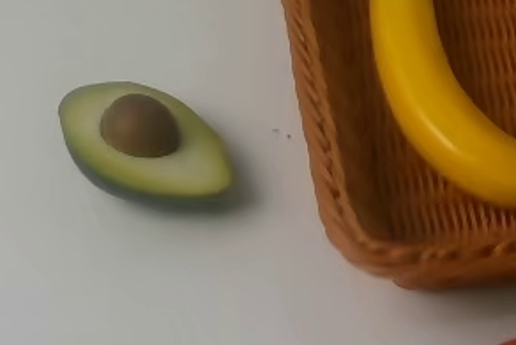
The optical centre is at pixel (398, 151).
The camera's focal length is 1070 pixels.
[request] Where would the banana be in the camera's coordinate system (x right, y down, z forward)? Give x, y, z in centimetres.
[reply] (3.0, -0.3, 52.4)
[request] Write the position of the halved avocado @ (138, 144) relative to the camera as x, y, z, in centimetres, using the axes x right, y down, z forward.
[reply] (-12.7, -0.3, 52.2)
